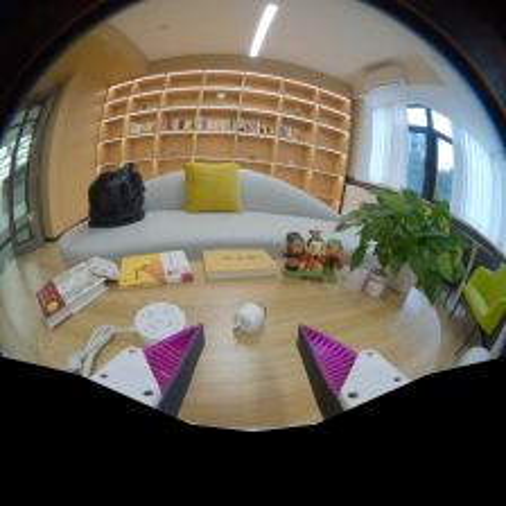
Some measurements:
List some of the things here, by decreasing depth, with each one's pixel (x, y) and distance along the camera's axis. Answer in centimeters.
1. gray sofa: [274, 208], 147.3 cm
2. yellow pillow: [208, 186], 125.6 cm
3. black backpack: [114, 197], 80.7 cm
4. colorful figurine: [315, 258], 55.8 cm
5. tan book: [238, 263], 55.3 cm
6. colorful figurine: [335, 258], 54.3 cm
7. colorful figurine: [294, 249], 53.7 cm
8. small white jar: [376, 278], 47.5 cm
9. yellow book: [147, 269], 47.0 cm
10. white power adapter: [249, 317], 33.6 cm
11. white power adapter: [159, 321], 30.5 cm
12. round white power strip: [156, 321], 30.5 cm

